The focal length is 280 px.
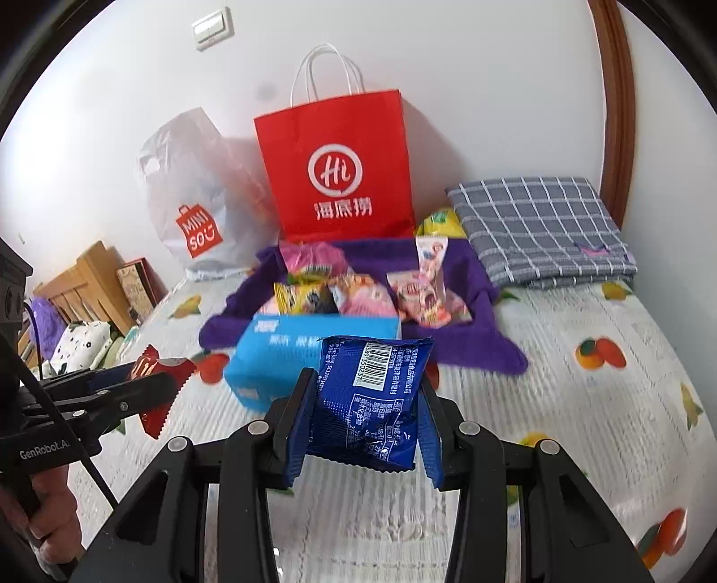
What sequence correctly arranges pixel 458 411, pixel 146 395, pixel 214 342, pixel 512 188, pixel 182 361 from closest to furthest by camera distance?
1. pixel 458 411
2. pixel 146 395
3. pixel 182 361
4. pixel 214 342
5. pixel 512 188

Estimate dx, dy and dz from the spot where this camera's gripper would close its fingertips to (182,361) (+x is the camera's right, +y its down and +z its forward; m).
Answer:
(-0.111, -0.002, 0.009)

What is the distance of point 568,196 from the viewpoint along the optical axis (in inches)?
15.72

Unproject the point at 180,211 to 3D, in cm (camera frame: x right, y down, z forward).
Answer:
(-33.8, -17.1, 40.2)

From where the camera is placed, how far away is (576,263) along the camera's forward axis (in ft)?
1.063

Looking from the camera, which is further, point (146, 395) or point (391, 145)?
point (391, 145)

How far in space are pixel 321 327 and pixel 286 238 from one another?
1.043 ft

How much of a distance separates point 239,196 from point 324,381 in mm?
421

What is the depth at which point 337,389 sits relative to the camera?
0.349 feet

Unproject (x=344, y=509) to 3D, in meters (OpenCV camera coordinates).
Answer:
(-0.015, 0.155, 0.167)

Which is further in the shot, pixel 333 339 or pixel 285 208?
pixel 285 208

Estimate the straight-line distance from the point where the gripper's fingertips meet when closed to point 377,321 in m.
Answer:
0.123

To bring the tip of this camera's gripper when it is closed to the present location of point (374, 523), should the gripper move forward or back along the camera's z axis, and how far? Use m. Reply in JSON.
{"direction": "forward", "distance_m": 0.026}

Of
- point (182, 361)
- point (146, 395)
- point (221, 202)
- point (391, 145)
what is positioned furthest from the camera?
point (221, 202)

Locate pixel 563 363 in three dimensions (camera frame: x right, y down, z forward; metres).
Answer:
(0.215, 0.063, 0.237)

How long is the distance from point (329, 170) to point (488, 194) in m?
0.278

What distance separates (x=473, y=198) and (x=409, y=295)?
239 millimetres

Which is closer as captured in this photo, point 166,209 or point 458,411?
point 458,411

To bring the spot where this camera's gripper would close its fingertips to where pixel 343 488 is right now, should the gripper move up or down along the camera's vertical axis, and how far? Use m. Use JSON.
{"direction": "down", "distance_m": 0.108}

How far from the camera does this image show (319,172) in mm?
390

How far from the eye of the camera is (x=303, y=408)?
0.090 m

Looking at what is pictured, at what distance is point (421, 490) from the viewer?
0.570 feet

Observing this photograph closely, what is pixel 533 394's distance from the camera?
0.220 metres

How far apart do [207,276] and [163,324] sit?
141mm

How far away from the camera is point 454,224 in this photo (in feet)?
1.408

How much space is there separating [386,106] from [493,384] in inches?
14.92

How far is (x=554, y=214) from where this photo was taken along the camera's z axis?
1.306ft
